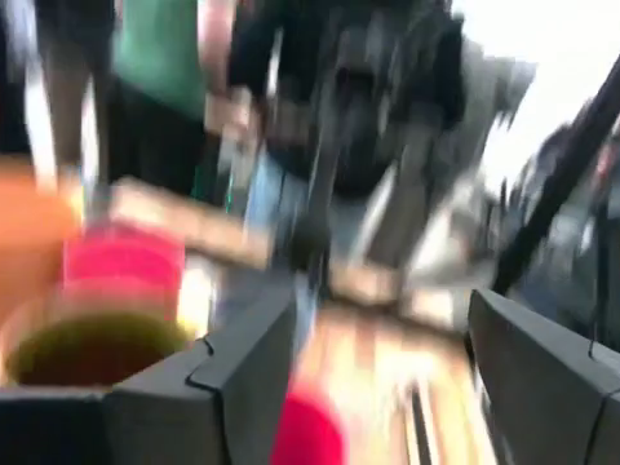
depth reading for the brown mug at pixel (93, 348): 28.5 centimeters
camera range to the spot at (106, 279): 35.5 centimeters
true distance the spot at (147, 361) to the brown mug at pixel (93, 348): 3.4 centimeters
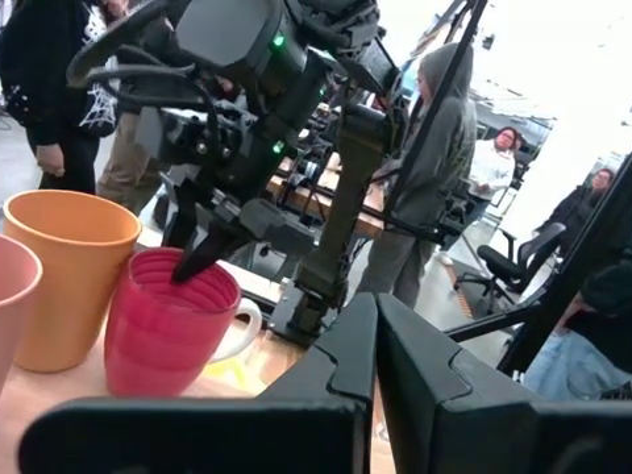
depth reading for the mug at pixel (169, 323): 30.2 centimeters
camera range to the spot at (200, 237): 34.7 centimeters
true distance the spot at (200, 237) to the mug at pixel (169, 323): 7.5 centimeters
